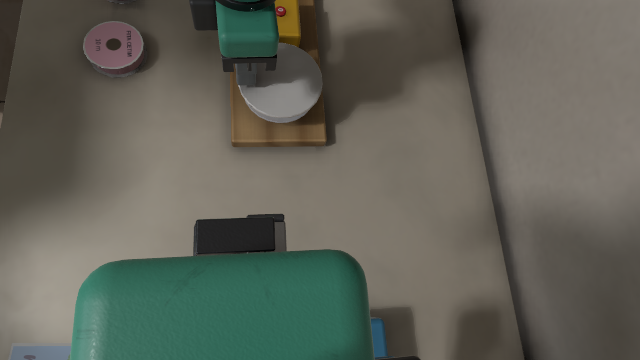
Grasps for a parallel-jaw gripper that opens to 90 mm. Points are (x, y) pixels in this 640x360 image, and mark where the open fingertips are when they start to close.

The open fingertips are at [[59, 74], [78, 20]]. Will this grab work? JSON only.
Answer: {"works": false, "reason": "misses"}

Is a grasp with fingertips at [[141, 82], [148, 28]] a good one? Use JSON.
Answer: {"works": false, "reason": "slips"}

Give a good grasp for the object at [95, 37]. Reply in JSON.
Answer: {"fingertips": [[81, 64], [151, 40]]}

